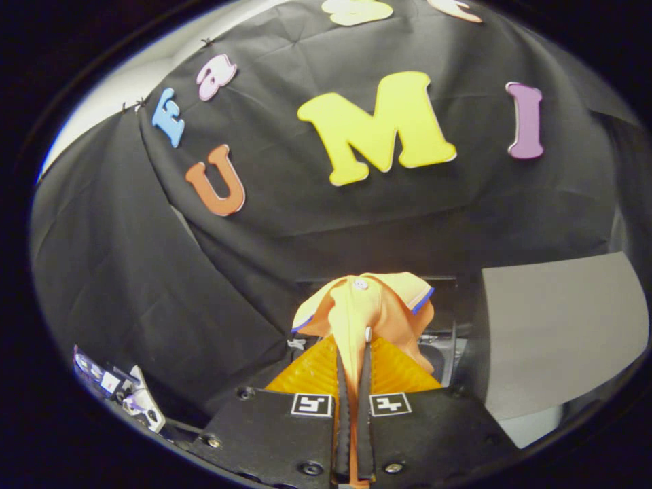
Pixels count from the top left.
### Between the dark machine at pixel <444, 346> and the surface at <255, 130>, what's the distance? (Unit: centimetres)
82.3 cm

### How much deeper does the surface at <279, 238> sit in the image than the surface at <352, 113>? (Unit: centimetres)
37.4 cm

### Checking: how far is the dark machine at pixel <444, 346> from my camera right now? (Unit: centimetres)
39.0 cm

